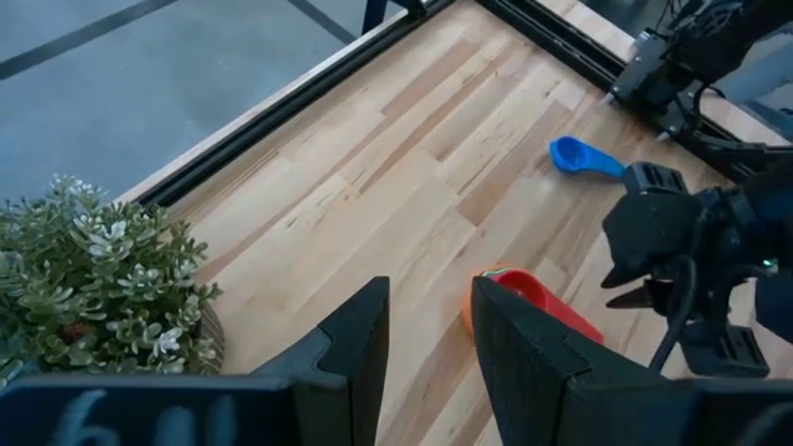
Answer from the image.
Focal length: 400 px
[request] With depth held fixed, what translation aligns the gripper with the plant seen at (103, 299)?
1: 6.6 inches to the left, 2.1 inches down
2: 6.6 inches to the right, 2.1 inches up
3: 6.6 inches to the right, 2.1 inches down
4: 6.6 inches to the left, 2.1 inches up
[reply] 1: 6.6 inches to the left, 2.1 inches down
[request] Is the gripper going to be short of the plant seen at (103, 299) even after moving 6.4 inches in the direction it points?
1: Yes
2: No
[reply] 2: No
